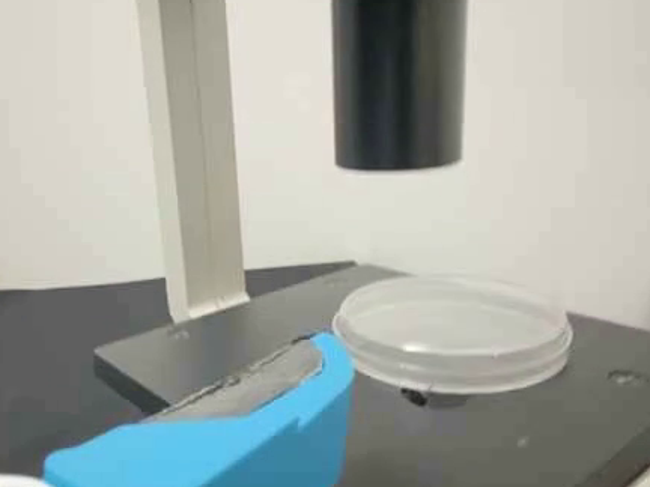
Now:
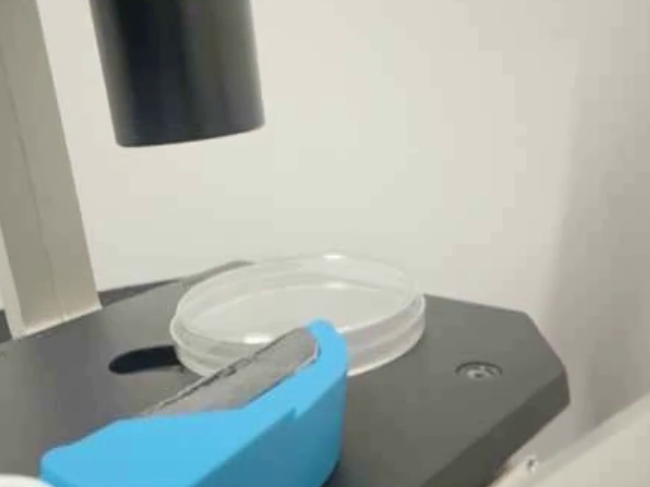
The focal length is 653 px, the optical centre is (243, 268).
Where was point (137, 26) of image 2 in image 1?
[374, 73]
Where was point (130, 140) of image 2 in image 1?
[352, 163]
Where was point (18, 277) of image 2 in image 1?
[187, 269]
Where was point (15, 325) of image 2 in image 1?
[178, 307]
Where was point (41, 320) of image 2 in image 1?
[200, 306]
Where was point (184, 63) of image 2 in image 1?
[409, 105]
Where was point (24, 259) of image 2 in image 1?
[194, 254]
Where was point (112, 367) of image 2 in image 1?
hidden
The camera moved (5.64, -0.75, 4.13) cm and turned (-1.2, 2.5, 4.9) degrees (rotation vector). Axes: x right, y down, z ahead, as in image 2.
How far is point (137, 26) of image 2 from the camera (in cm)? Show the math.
In image 1: (374, 73)
Lens distortion: small
With the camera's turn undone = (374, 73) rotated by (1.2, -2.5, -4.9) degrees = (328, 50)
Disparity in x = 328 − 137 = 191 px
Pixels from centre = 328 − 243 = 85 px
Depth = (focal length × move right − pixels from centre × move ahead) / disparity = (653 × 5.64 − 85 × 4.13) / 191 = (3682.92 − 351.05) / 191 = 3331.87 / 191 = 17.4 cm
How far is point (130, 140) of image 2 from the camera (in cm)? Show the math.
In image 1: (352, 163)
Lens distortion: small
With the camera's turn undone = (352, 163) rotated by (1.2, -2.5, -4.9) degrees = (313, 142)
Disparity in x = 313 − 130 = 183 px
Pixels from centre = 313 − 243 = 70 px
Depth = (focal length × move right − pixels from centre × move ahead) / disparity = (653 × 5.64 − 70 × 4.13) / 183 = (3682.92 − 289.1) / 183 = 3393.82 / 183 = 18.5 cm
